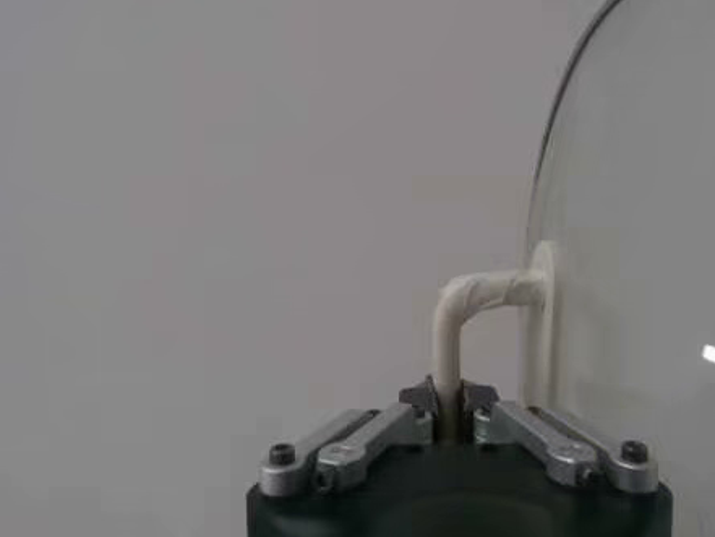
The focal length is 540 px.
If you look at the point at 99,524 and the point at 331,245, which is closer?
the point at 331,245

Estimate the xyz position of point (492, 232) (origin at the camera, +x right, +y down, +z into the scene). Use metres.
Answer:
(0.127, -0.034, 0.493)

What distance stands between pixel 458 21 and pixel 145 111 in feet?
1.033

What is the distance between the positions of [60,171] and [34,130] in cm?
4.6

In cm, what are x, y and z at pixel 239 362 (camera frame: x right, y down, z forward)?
(-12.1, 9.7, 56.9)

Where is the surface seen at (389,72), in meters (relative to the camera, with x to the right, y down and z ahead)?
(0.031, -0.181, 0.492)

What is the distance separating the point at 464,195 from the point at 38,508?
0.581 m

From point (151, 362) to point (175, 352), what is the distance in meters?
0.030

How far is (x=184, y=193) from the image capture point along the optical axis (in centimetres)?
55.4

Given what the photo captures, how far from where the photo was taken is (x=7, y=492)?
628 mm

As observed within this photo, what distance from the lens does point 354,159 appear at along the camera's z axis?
513 millimetres

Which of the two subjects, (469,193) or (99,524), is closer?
(469,193)

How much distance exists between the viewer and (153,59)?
53.8cm

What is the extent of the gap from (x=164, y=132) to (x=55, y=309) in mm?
221

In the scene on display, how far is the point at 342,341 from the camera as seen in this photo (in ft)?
1.782

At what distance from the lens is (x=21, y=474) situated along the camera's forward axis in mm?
625

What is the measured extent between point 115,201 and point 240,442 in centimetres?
27.9

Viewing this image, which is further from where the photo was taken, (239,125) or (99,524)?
(99,524)

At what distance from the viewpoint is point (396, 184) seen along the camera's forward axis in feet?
1.664

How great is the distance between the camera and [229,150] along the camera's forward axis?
0.537m

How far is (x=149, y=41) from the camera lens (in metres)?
0.536
